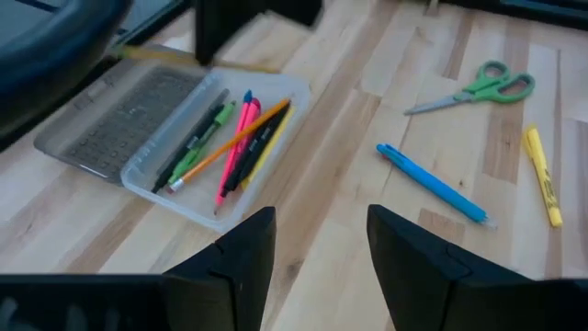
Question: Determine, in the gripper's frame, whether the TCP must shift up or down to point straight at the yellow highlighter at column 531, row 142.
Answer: down

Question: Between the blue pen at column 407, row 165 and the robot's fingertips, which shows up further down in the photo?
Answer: the robot's fingertips

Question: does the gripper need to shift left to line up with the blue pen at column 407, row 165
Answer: no

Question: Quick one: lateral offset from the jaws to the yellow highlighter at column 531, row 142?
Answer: right 27 cm

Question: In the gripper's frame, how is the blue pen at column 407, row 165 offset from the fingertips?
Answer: right 12 cm, down 6 cm, forward 22 cm

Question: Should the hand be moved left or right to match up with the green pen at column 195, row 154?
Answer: left

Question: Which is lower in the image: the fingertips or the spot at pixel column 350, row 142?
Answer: the fingertips

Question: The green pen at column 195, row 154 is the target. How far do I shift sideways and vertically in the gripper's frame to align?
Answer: left 13 cm, down 5 cm

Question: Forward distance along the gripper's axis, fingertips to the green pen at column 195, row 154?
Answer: 24 cm

